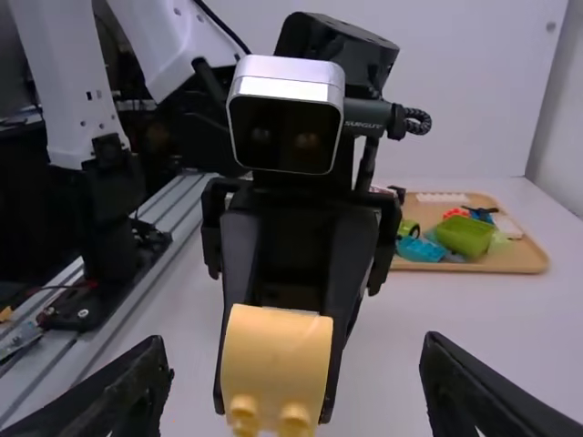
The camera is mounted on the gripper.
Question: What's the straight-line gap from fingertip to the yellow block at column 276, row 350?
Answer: roughly 1 cm

